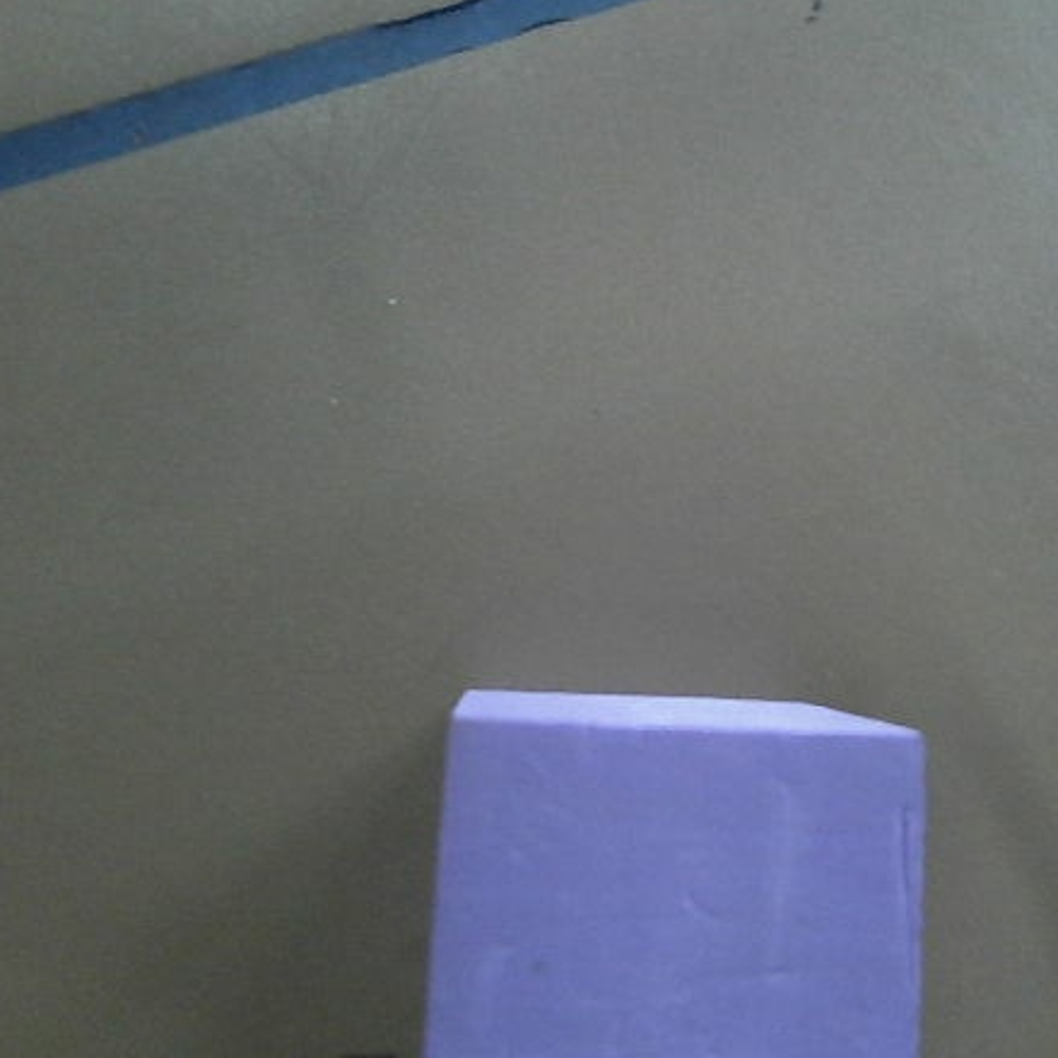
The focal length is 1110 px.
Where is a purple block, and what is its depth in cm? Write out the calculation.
Pixel: (680, 876)
Edges: (439, 873), (918, 886)
Size in pixels = sqrt((918 - 439)**2 + (886 - 873)**2) = 479 px
True size ~ 5.8 cm
Depth = focal length * true size / size in pixels = 1110 * 5.8 / 479 = 13.4 cm
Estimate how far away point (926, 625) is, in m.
0.206
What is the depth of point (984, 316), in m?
0.216
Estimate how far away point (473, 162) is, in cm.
20.8
